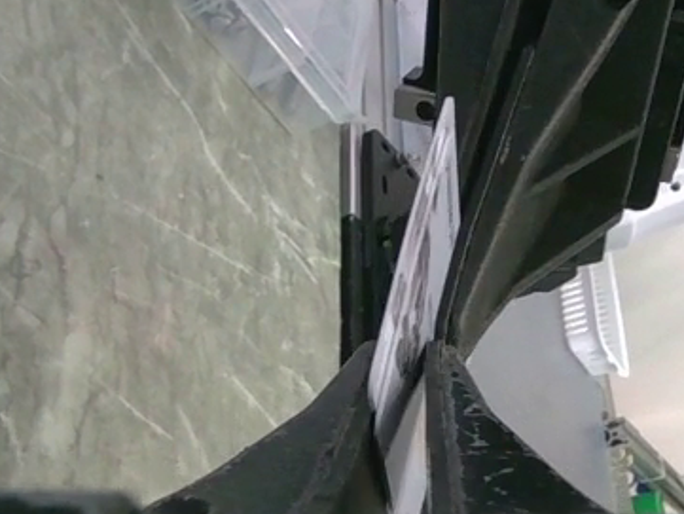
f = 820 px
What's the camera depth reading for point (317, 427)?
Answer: 10.0 cm.
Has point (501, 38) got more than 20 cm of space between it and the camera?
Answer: no
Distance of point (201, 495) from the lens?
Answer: Roughly 7.9 cm.
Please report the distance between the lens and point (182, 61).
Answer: Approximately 43.1 cm.
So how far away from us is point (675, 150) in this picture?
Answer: Somewhere near 20.4 cm.
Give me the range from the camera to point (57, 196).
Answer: 33.1 cm or so.
